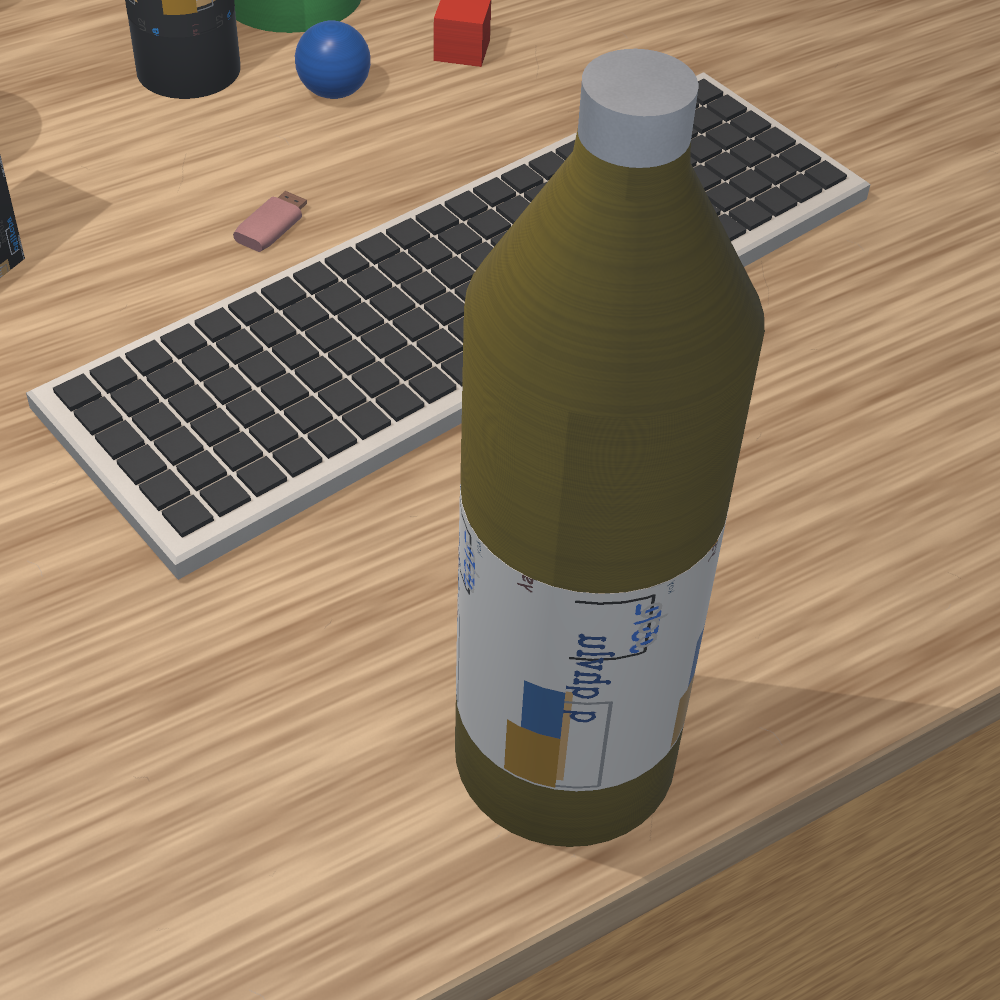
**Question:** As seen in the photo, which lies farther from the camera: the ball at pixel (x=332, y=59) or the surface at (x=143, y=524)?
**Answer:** the ball at pixel (x=332, y=59)

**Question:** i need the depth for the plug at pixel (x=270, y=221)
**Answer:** 85.4 cm

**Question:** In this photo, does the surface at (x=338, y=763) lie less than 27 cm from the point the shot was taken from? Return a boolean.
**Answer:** false

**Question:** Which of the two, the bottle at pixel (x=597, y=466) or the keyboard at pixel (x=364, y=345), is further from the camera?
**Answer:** the keyboard

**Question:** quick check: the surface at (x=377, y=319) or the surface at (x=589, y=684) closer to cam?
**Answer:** the surface at (x=589, y=684)

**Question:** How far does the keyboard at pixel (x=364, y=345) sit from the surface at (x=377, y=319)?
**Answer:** 1.7 cm

